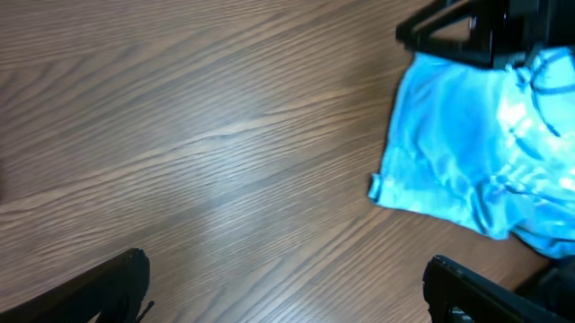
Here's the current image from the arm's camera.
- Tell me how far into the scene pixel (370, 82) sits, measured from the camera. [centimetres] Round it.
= 41
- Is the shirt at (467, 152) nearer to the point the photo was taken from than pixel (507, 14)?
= No
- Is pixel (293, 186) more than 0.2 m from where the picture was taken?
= Yes
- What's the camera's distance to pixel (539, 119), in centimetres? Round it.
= 40
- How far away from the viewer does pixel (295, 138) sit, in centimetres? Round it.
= 36
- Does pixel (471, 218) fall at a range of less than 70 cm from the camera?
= Yes
